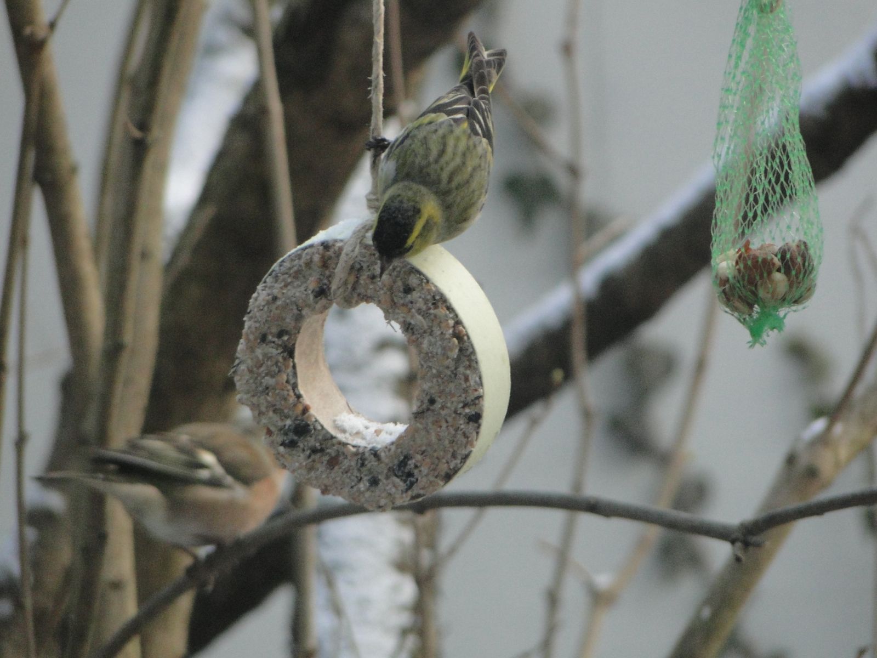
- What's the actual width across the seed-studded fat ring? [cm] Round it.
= 13
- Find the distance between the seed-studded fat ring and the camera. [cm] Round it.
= 68
